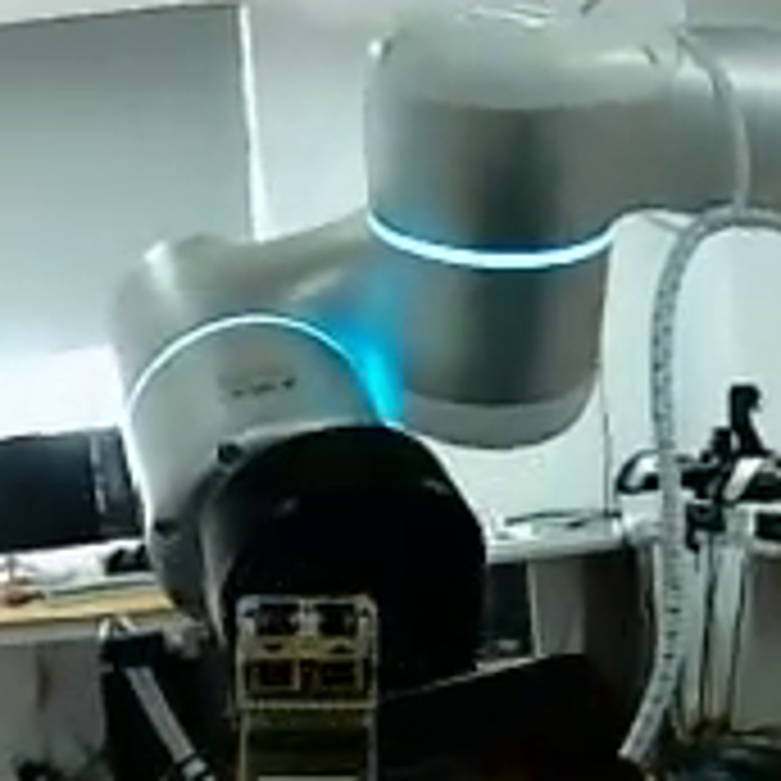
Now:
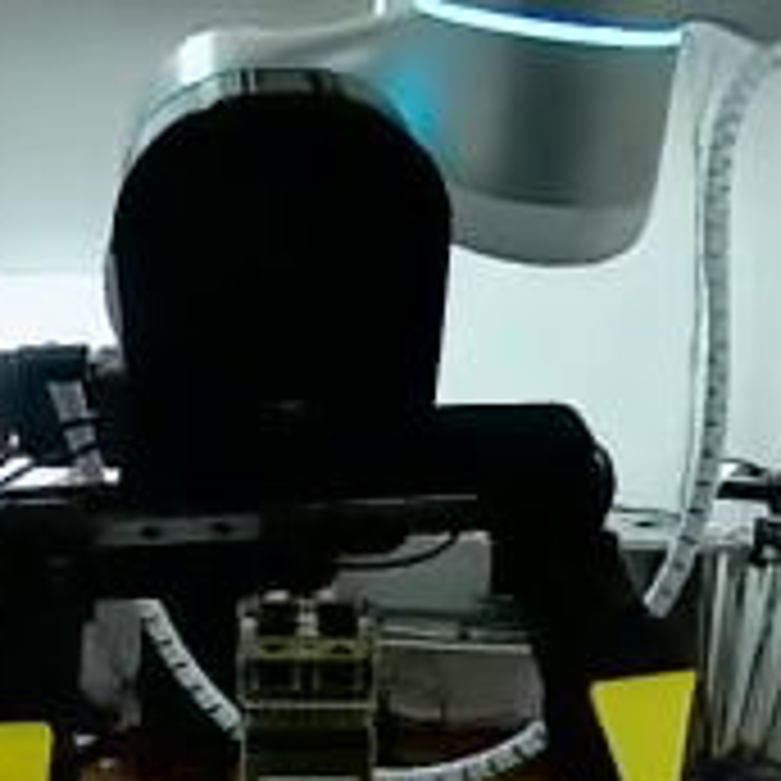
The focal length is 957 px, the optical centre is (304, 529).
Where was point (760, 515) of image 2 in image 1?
[687, 501]
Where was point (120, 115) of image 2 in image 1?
[7, 198]
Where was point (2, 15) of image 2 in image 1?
out of view
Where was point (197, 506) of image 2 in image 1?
out of view
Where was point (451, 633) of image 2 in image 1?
hidden
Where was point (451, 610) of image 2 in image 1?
hidden
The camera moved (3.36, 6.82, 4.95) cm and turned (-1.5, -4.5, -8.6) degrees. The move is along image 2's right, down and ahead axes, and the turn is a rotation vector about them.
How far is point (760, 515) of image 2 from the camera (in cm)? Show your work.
In image 1: (687, 501)
Lens distortion: too large to triangulate
Depth by eye ≈ 233.3 cm
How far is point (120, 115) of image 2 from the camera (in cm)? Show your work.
In image 1: (7, 198)
Lens distortion: too large to triangulate
Depth by eye ≈ 278.1 cm
